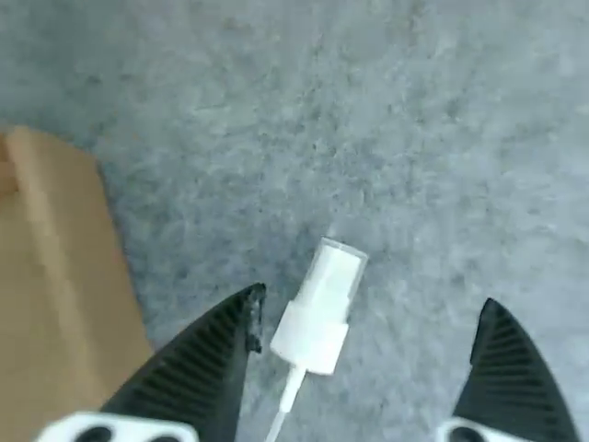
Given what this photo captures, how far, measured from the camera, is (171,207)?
16.9 cm

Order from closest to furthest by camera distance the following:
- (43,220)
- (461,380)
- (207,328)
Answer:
(207,328) < (43,220) < (461,380)

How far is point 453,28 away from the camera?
0.553 ft

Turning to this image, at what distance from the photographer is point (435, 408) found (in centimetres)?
15.3

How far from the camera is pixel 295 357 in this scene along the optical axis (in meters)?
0.151

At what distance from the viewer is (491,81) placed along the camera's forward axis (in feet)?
0.543

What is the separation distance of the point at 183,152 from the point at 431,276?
11.1 centimetres

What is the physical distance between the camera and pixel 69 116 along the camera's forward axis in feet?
0.571

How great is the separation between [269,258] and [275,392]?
0.051 metres

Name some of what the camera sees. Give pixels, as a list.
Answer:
- cardboard box (47,276)

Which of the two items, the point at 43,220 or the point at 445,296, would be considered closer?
the point at 43,220

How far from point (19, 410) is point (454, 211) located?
0.187 m

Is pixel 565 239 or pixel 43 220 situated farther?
pixel 565 239

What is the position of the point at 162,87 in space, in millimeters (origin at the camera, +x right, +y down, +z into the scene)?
(-59, -55, 172)

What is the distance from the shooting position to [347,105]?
16.9cm

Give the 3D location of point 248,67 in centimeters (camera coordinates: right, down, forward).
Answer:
(-2.3, -6.3, 17.1)

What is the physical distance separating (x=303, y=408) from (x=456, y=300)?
0.071 metres

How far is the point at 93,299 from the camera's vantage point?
13.4 cm
